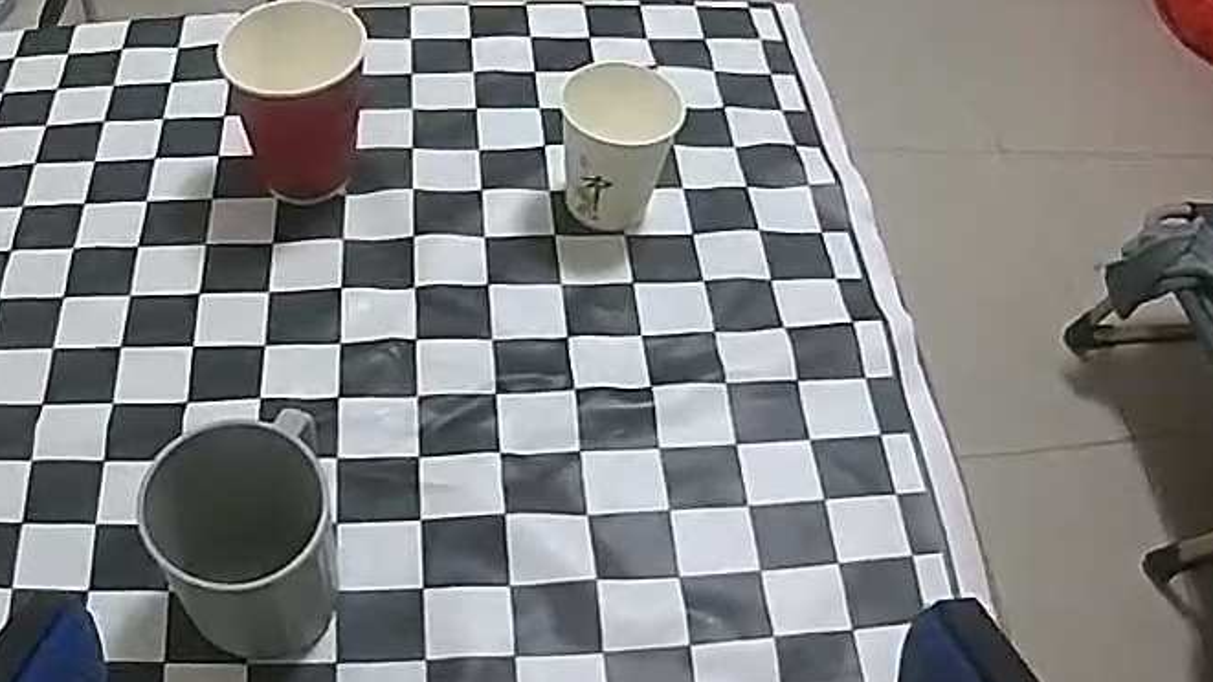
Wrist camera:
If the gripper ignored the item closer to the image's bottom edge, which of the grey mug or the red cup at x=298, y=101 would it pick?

The red cup

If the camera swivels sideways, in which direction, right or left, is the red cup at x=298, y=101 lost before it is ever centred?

Right

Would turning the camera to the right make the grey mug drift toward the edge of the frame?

Yes

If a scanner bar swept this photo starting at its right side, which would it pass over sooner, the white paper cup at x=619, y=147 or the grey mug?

The white paper cup

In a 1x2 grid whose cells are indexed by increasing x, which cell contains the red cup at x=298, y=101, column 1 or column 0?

Column 0

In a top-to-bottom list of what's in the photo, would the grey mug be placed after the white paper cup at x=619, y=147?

Yes

